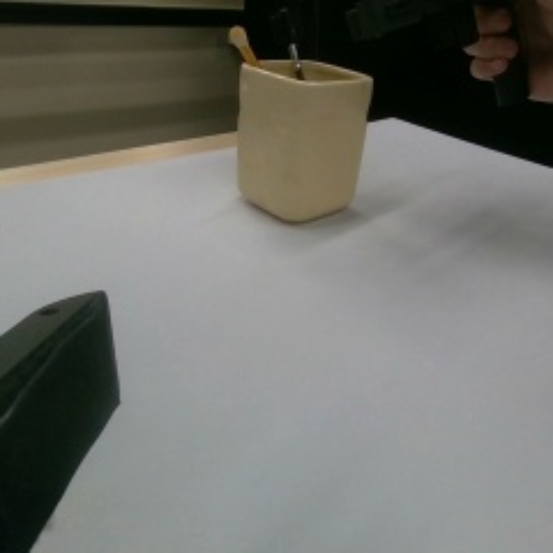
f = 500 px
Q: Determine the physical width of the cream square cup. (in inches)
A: roughly 3.9 inches
